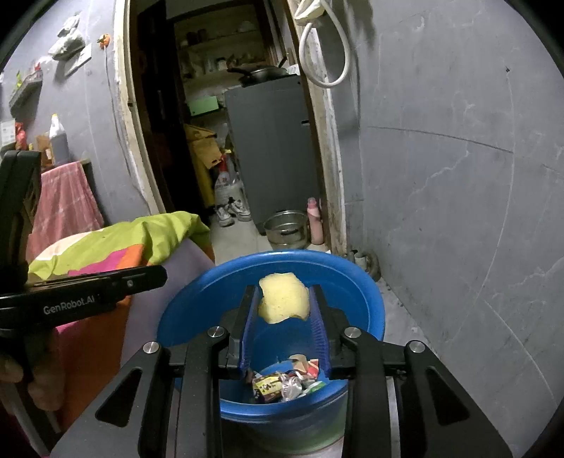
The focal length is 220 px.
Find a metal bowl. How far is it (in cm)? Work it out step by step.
Pixel: (286, 229)
Endpoints: (266, 231), (308, 228)
Size in the image = sqrt((308 - 266)**2 + (231 - 228)**2) = 42 px
True size ~ 20.7 cm
Depth = focal length * true size / size in the image = 220 * 20.7 / 42 = 108.4 cm
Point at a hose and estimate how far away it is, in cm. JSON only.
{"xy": [308, 72], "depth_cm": 50.9}
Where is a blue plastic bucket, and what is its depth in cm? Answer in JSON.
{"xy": [347, 283], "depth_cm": 28.1}
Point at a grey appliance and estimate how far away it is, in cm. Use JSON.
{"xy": [269, 118], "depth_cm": 98.5}
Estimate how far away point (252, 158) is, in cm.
105.9
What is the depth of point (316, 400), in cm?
12.5
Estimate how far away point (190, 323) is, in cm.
26.4
